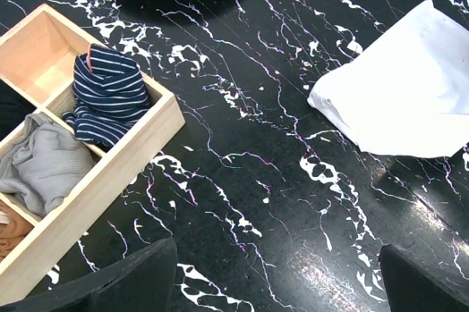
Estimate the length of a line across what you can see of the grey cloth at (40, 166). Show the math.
Actual size ≈ 6.9 cm
Endpoints: (17, 198), (67, 131)
Size in pixels = √((67 − 17)² + (198 − 131)²) = 84 px
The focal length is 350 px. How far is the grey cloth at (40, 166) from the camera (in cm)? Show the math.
Depth = focal length × actual size / size in pixels = 350 × 6.9 / 84 = 28.8 cm
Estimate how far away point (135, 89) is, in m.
0.303
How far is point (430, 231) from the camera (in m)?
0.347
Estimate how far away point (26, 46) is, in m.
0.330
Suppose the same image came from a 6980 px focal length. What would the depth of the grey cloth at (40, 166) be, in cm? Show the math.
Depth = focal length × actual size / size in pixels = 6980 × 6.9 / 84 = 573.4 cm
